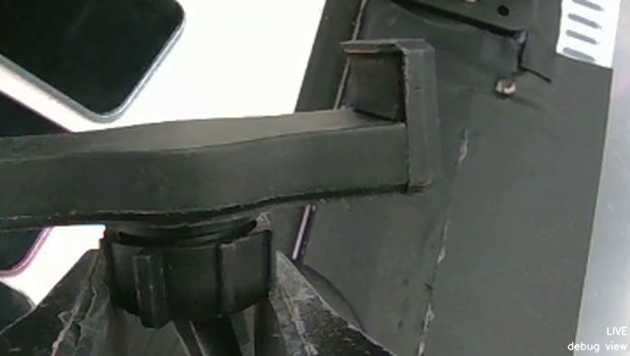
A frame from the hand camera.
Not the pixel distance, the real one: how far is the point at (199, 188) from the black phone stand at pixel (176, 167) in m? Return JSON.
{"value_m": 0.004}
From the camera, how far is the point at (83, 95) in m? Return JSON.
{"value_m": 0.338}
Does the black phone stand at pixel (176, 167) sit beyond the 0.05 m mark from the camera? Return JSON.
{"value": true}
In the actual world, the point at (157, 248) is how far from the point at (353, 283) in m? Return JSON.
{"value_m": 0.233}
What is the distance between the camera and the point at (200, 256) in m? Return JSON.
{"value_m": 0.117}
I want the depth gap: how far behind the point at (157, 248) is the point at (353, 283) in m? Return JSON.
{"value_m": 0.227}
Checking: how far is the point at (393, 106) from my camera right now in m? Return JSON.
{"value_m": 0.122}
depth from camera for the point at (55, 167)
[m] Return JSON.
{"value_m": 0.107}
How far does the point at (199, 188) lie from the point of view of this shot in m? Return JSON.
{"value_m": 0.108}
